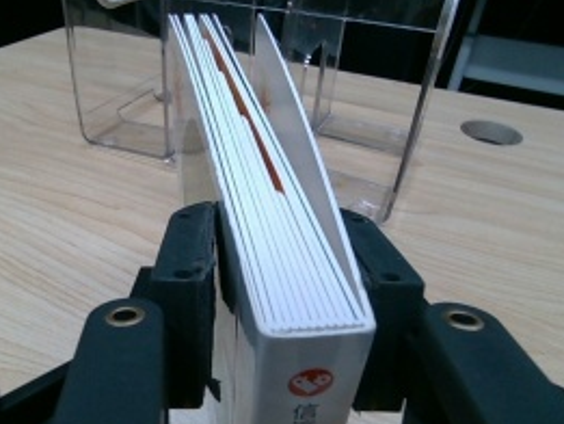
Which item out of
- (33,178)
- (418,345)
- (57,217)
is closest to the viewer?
(418,345)

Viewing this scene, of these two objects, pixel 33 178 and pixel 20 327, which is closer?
pixel 20 327

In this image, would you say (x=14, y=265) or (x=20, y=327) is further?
(x=14, y=265)

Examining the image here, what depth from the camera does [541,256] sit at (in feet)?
0.960

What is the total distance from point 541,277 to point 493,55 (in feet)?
5.377

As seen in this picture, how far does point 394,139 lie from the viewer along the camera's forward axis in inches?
15.68

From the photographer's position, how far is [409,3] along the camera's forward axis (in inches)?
14.08

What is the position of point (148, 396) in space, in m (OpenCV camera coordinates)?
(-0.016, 0.022, 0.054)

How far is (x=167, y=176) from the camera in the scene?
1.091 feet

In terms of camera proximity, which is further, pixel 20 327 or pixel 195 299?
pixel 20 327

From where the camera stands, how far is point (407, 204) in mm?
327

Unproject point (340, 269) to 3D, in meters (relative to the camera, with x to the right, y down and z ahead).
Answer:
(0.010, 0.010, 0.082)

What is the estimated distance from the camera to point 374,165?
0.367 m

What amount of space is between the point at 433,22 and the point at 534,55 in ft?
5.017

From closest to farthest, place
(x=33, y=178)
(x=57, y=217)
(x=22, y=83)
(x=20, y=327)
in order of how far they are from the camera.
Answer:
(x=20, y=327) < (x=57, y=217) < (x=33, y=178) < (x=22, y=83)

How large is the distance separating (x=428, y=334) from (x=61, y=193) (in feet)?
0.952

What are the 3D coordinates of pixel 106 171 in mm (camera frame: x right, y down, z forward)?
(-127, -29, 330)

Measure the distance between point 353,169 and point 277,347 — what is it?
0.986ft

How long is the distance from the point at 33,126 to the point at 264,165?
344 mm

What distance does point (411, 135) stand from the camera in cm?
27.1

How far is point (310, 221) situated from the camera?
0.305ft

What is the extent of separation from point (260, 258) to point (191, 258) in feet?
0.040

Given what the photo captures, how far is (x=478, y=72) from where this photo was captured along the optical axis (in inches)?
68.58
